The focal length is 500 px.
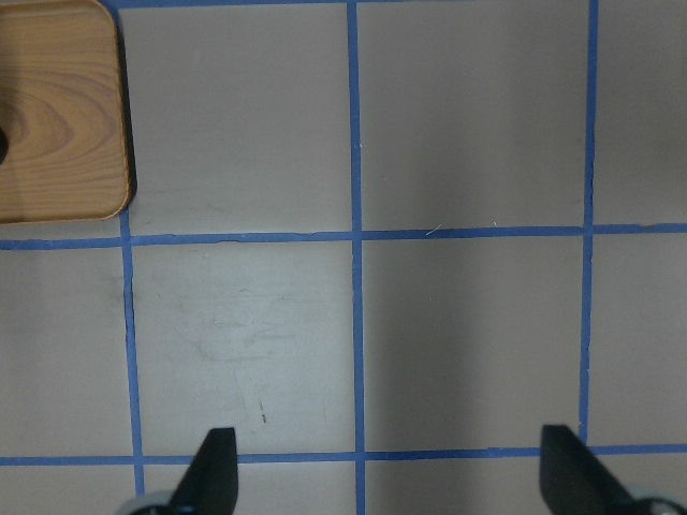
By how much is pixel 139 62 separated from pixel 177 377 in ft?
1.080

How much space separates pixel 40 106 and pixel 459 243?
45.5cm

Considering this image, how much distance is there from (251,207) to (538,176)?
0.299 meters

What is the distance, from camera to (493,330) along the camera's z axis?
52.6 cm

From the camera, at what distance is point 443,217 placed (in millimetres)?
517

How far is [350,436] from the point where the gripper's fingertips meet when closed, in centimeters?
39.8

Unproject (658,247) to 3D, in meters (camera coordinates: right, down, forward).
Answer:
(0.325, -0.010, 0.519)

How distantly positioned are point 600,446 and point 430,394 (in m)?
0.194

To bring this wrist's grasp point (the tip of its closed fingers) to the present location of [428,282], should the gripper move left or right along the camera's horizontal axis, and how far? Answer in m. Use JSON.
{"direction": "right", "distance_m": 0.073}

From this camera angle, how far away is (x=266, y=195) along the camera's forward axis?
0.516 m

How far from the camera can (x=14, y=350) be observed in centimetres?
52.9

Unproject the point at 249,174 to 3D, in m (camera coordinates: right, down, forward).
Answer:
(-0.102, -0.085, 0.514)

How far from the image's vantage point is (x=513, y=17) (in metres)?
0.501

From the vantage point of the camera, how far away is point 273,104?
0.509 meters

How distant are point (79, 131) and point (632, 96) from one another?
0.568 meters

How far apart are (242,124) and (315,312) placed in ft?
0.686

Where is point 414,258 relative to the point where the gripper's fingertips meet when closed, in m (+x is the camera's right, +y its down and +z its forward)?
(0.058, -0.057, 0.360)

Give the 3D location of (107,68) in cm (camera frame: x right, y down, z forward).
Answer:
(-24.4, -19.2, 50.3)

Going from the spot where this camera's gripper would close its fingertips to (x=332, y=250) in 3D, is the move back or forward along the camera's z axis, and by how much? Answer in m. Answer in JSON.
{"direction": "forward", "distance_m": 0.360}

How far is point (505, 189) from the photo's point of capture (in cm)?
51.5

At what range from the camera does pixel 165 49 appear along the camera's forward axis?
50.4 centimetres

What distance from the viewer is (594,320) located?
0.525 m
